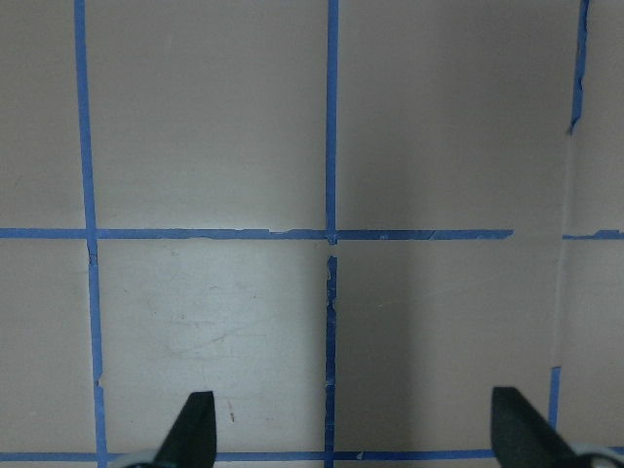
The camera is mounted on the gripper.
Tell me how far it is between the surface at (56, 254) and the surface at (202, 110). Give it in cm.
That's roughly 20.7 cm.

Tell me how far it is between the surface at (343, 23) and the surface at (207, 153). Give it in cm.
That's roughly 18.3 cm.

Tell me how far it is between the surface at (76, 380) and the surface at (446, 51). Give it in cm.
That's roughly 50.2 cm.

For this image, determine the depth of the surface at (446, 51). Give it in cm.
Depth: 44.2 cm.

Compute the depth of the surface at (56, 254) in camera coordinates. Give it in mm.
It's roughly 454 mm from the lens.

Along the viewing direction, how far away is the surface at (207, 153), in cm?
44.7 cm or so.

